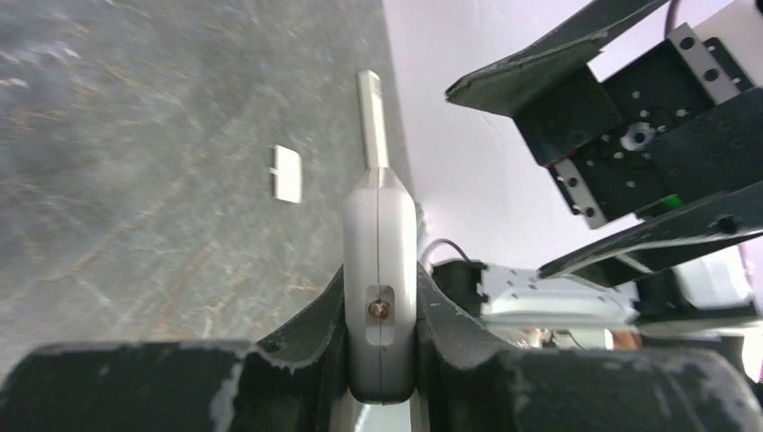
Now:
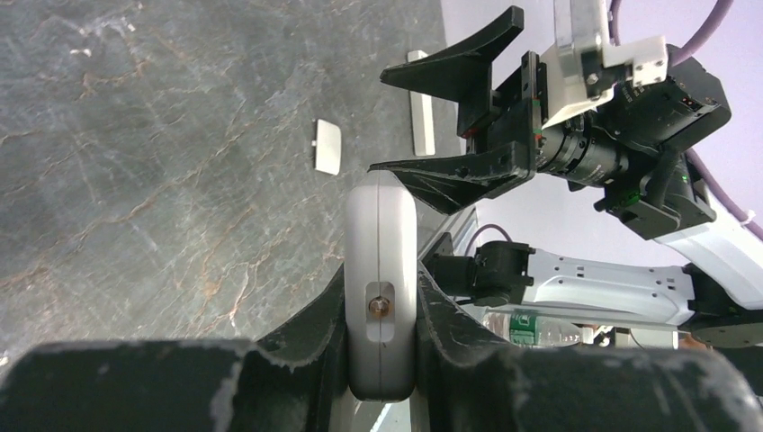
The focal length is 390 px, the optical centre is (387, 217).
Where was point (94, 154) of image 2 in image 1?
[30, 201]
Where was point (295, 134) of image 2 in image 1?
[253, 162]
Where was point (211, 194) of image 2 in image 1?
[169, 235]
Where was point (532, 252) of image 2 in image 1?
[484, 268]
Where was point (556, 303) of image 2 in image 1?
[511, 313]
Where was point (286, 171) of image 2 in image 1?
[246, 202]
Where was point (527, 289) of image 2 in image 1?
[483, 305]
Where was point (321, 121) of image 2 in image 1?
[279, 147]
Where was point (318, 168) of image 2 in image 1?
[279, 197]
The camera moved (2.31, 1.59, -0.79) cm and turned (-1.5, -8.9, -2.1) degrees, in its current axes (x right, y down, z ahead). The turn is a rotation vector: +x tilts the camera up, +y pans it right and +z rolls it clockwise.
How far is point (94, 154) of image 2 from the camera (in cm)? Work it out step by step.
In image 1: (30, 201)
Lens distortion: small
With the camera's turn undone = (30, 201) rotated by (1.5, 8.9, 2.1) degrees = (129, 183)
Parallax in x = 129 - 94 = 35 px
Pixels from centre = 129 - 387 = -258 px
Depth = (focal length * move right - pixels from centre * move ahead) / parallax = (390 * 2.31 - (-258) * (-0.79)) / 35 = (900.9 - 203.82) / 35 = 697.08 / 35 = 19.9 cm
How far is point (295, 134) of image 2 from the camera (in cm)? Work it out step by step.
In image 1: (253, 162)
Lens distortion: small
With the camera's turn undone = (253, 162) rotated by (1.5, 8.9, 2.1) degrees = (320, 150)
Parallax in x = 320 - 295 = 25 px
Pixels from centre = 320 - 387 = -67 px
Depth = (focal length * move right - pixels from centre * move ahead) / parallax = (390 * 2.31 - (-67) * (-0.79)) / 25 = (900.9 - 52.93) / 25 = 847.97 / 25 = 33.9 cm
